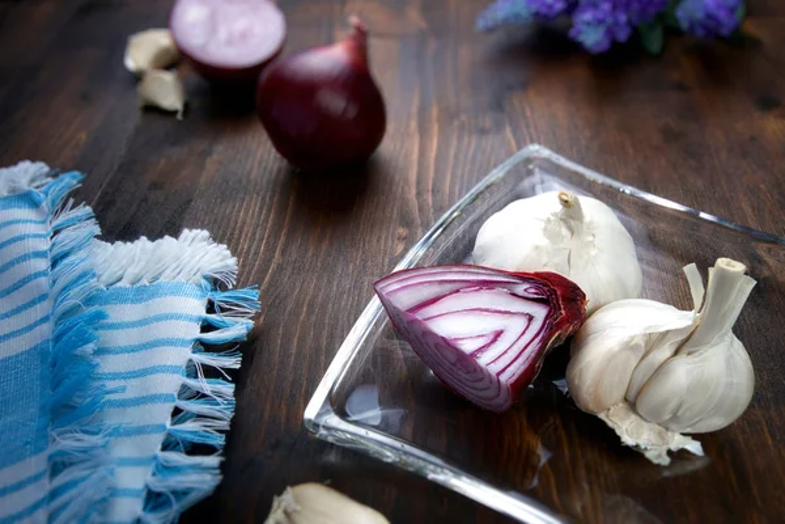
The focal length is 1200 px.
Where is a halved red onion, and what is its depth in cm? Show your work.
Pixel: (482, 324)
Edges: (385, 308), (571, 334)
Apparent size = sqrt((571 - 385)^2 + (334 - 308)^2) = 188 px
Physical size ≈ 6.9 cm
Distance = focal length * physical size / apparent size = 1200 * 6.9 / 188 = 44.0 cm
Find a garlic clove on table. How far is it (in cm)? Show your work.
Pixel: (151, 51)
Edges: (123, 60), (174, 45)
Apparent size = sqrt((174 - 123)^2 + (60 - 45)^2) = 53 px
Physical size ≈ 2.9 cm
Distance = focal length * physical size / apparent size = 1200 * 2.9 / 53 = 65.7 cm
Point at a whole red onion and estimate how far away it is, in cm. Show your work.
Pixel: (323, 105)
Edges: (297, 167), (359, 20)
Apparent size = sqrt((359 - 297)^2 + (167 - 20)^2) = 160 px
Physical size ≈ 7.4 cm
Distance = focal length * physical size / apparent size = 1200 * 7.4 / 160 = 55.5 cm
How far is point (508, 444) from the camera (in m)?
0.43
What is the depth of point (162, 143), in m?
0.61
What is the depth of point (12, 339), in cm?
46.6
